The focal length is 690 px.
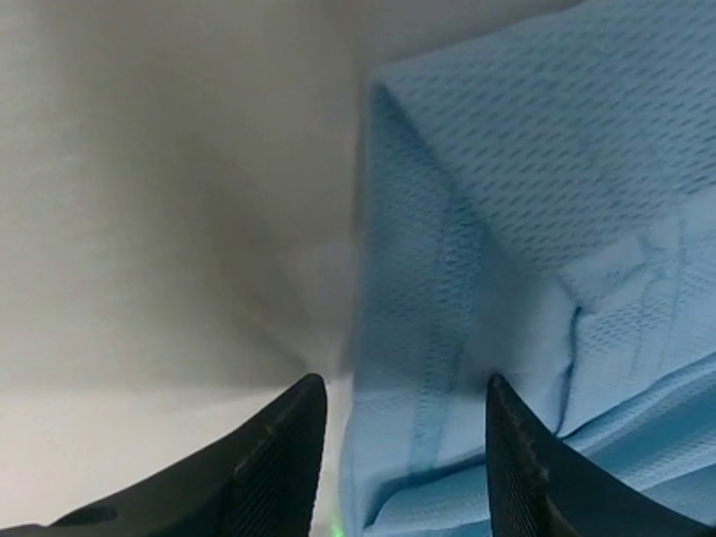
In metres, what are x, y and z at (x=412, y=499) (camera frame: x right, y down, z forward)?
(0.015, 0.064, 0.185)

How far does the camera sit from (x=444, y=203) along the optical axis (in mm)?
116

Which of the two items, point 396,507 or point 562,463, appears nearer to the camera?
point 562,463

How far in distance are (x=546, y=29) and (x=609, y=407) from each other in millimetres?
97

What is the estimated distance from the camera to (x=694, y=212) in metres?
0.111

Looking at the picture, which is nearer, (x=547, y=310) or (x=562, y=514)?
(x=562, y=514)

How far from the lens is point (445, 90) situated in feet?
0.317

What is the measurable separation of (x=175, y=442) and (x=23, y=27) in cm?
10.4

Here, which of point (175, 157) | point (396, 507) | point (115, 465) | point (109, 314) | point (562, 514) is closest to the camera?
point (562, 514)

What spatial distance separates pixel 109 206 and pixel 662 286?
0.320 ft

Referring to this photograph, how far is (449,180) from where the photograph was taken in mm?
112

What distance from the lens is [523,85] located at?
0.319 feet

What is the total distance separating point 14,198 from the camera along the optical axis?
98 mm

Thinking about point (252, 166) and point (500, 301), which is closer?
point (252, 166)

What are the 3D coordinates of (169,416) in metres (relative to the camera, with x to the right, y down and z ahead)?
(-0.040, 0.032, 0.151)

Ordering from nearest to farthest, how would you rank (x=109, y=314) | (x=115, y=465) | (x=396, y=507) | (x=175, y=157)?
(x=175, y=157), (x=109, y=314), (x=115, y=465), (x=396, y=507)

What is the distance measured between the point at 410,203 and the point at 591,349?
0.053m

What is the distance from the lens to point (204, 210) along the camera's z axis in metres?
0.106

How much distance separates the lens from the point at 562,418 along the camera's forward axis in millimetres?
157

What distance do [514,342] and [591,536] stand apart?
78 millimetres

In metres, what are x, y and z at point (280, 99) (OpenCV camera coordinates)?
(-0.010, -0.022, 0.093)

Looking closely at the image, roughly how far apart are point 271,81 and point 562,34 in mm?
40

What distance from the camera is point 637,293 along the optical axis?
12.7 cm
